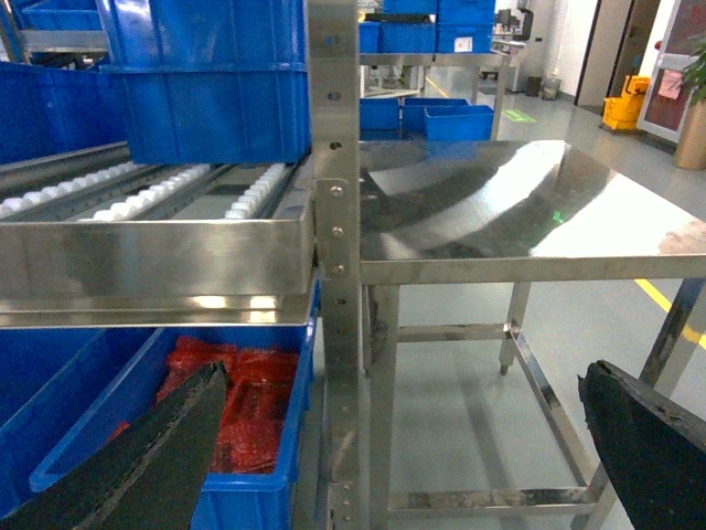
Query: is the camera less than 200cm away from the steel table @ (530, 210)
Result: yes
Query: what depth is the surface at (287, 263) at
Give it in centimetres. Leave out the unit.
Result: 37.6
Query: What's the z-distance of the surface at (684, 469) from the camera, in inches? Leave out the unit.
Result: 2.8
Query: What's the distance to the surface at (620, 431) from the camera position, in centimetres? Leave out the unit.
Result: 8.6
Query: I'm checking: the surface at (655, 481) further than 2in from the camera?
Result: yes
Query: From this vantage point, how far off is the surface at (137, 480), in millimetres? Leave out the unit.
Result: 66
